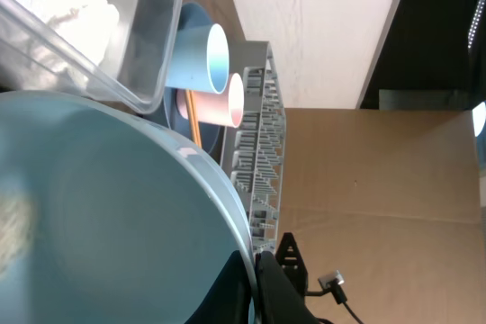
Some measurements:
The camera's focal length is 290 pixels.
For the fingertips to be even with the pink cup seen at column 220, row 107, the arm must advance 31.6 cm.
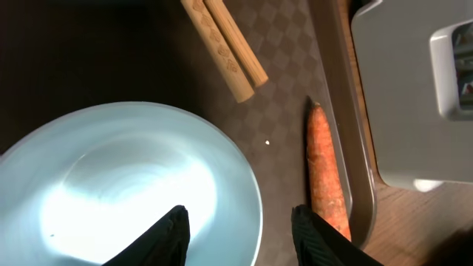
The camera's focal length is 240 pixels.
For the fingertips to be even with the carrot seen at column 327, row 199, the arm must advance 6.8 cm.
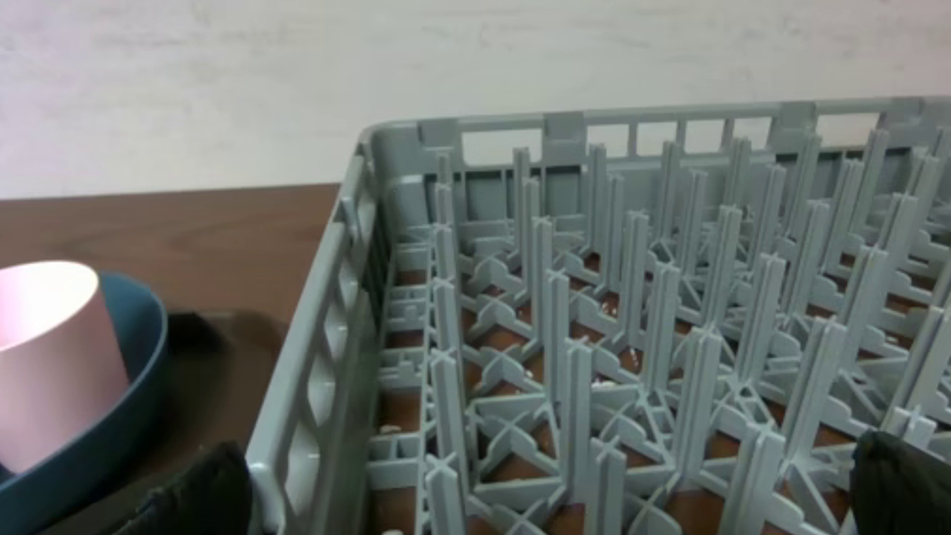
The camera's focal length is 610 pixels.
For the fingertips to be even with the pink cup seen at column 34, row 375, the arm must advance 13.8 cm.
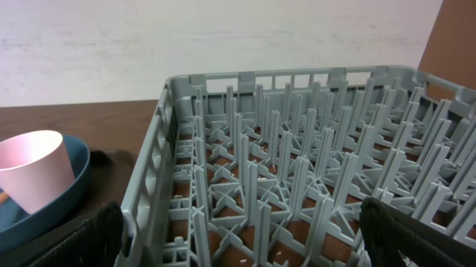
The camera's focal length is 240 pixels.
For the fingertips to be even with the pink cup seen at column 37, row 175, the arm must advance 13.8 cm.
